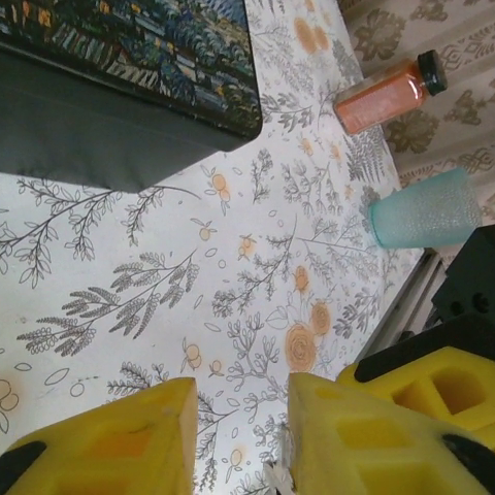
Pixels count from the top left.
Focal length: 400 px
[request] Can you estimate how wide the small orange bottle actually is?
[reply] approx. 4.8 cm
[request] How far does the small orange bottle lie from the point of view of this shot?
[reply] approx. 39.4 cm
